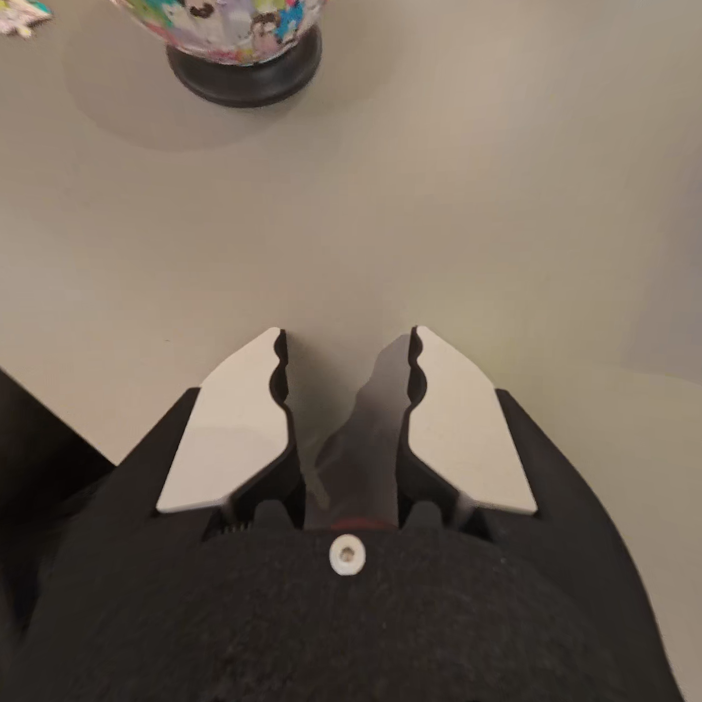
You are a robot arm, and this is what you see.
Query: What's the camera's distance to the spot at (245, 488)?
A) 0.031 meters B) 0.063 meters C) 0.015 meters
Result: B
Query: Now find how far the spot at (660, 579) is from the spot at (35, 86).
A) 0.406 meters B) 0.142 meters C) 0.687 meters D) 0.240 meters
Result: A
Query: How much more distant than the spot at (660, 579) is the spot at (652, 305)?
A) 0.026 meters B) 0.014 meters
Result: A
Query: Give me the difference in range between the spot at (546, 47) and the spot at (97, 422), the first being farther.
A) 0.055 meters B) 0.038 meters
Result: A
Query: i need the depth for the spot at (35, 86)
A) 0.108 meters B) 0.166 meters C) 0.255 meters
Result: B
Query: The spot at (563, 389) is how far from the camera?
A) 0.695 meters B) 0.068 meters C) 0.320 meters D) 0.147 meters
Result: D
